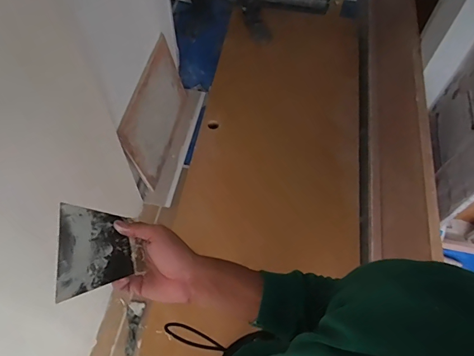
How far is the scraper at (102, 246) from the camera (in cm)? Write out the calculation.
Opposite edges: (62, 202), (62, 301)
Real span ≈ 12.4 cm
Span in pixels = 301 - 202 = 99 px
Focal length ≈ 380 px
Distance from the camera = focal length · real span / span in pixels = 380 · 12.4 / 99 = 47.6 cm
